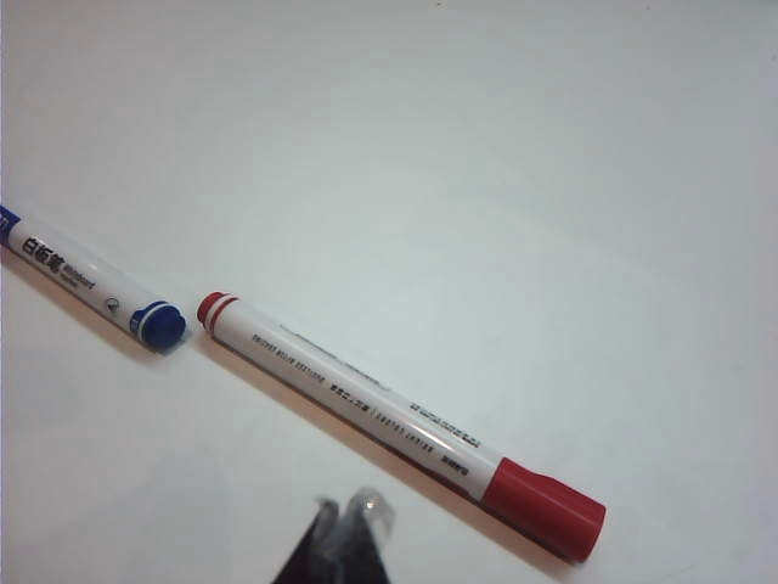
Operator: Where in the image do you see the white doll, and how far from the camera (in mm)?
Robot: I can't find the white doll in this picture.
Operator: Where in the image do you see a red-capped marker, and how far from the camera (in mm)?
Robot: (x=401, y=420), 169 mm
